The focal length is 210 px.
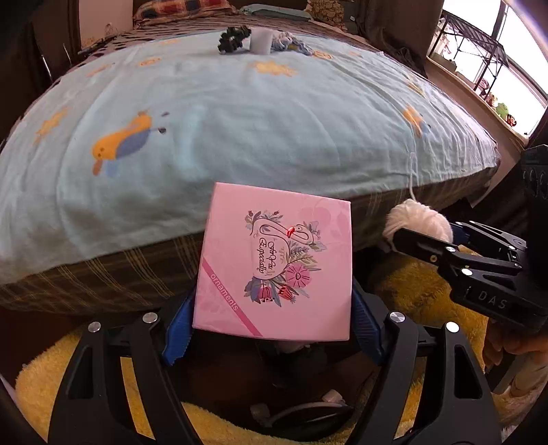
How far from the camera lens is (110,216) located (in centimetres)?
10.1

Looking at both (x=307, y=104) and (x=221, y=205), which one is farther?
(x=307, y=104)

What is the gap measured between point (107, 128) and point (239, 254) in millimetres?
142

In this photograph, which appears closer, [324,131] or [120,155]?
[120,155]

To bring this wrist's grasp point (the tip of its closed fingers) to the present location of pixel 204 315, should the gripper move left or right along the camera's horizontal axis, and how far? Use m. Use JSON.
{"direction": "left", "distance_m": 0.029}

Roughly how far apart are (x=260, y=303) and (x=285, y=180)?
0.265 feet

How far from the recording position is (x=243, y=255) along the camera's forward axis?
90 millimetres

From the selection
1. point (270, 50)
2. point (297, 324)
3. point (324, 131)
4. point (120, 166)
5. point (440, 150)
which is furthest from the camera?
point (270, 50)

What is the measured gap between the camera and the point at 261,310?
82 mm

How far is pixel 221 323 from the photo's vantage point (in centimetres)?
7.9

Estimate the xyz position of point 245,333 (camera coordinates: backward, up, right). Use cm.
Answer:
(-7.9, -4.7, -1.2)

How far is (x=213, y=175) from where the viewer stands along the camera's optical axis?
0.119 m

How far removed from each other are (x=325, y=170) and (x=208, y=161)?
79mm

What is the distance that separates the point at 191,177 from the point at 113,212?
55 millimetres

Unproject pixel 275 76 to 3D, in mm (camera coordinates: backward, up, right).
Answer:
(-181, 149, 2)

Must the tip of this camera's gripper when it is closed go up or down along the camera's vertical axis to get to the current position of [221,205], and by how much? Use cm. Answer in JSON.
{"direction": "up", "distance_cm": 4.2}

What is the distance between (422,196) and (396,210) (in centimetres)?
10.8

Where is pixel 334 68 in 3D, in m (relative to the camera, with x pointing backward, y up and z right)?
(-0.238, 0.220, 0.088)

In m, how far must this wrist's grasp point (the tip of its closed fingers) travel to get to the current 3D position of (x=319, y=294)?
0.049

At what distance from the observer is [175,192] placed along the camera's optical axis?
0.370 feet

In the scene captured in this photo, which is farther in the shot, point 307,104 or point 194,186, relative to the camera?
point 307,104

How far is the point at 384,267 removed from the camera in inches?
17.09

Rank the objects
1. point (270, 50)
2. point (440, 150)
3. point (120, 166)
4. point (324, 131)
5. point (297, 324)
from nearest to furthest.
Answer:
1. point (297, 324)
2. point (120, 166)
3. point (324, 131)
4. point (440, 150)
5. point (270, 50)

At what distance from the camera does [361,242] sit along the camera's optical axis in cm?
23.2

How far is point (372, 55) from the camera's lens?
1.549 ft

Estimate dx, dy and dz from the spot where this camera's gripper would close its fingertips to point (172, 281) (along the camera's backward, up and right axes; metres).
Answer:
(-0.025, -0.015, -0.083)

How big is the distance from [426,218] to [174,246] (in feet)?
0.588
